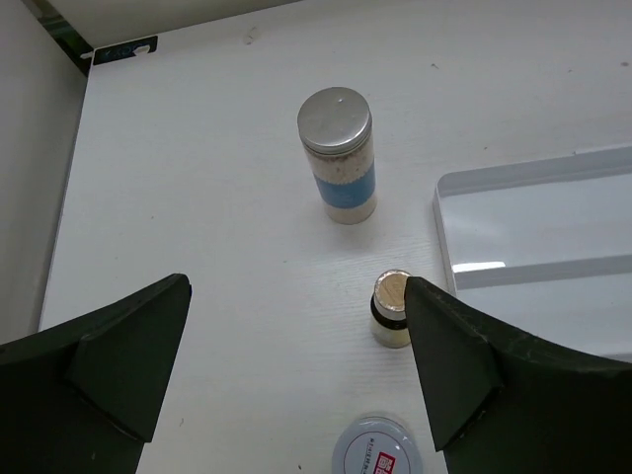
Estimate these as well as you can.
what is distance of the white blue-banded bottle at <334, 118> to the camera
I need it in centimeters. ~29.9 centimeters
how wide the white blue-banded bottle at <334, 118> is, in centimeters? ~5.4 centimeters
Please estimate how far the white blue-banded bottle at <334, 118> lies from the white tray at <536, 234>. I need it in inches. ~9.4 inches
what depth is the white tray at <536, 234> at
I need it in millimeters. ~380 millimeters
